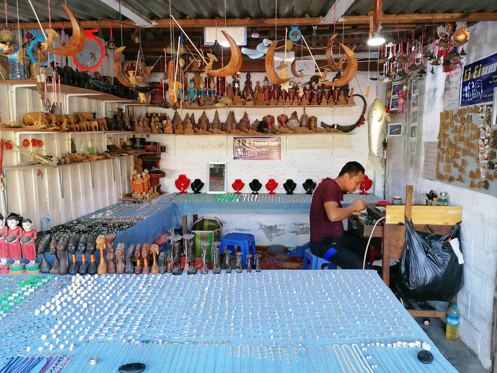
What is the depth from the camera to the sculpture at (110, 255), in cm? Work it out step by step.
Edges: (110, 234), (112, 273)
Real size across the line of sight ≈ 21.8 cm
Apparent size = sqrt((112 - 110)^2 + (273 - 234)^2) = 39 px
Focal length ≈ 390 px
Depth = focal length * real size / apparent size = 390 * 21.8 / 39 = 218.0 cm
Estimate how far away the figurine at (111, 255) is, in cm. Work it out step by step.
Edges: (110, 234), (110, 273)
Real size across the line of sight ≈ 21.7 cm
Apparent size = 273 - 234 = 39 px
Depth = focal length * real size / apparent size = 390 * 21.7 / 39 = 217.0 cm
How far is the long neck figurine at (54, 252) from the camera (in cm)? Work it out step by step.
Edges: (53, 236), (54, 274)
Real size across the line of sight ≈ 20.3 cm
Apparent size = sqrt((54 - 53)^2 + (274 - 236)^2) = 38 px
Depth = focal length * real size / apparent size = 390 * 20.3 / 38 = 208.3 cm
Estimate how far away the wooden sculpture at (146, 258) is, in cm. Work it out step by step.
Edges: (145, 243), (146, 274)
Real size across the line of sight ≈ 16.5 cm
Apparent size = sqrt((146 - 145)^2 + (274 - 243)^2) = 31 px
Depth = focal length * real size / apparent size = 390 * 16.5 / 31 = 207.6 cm
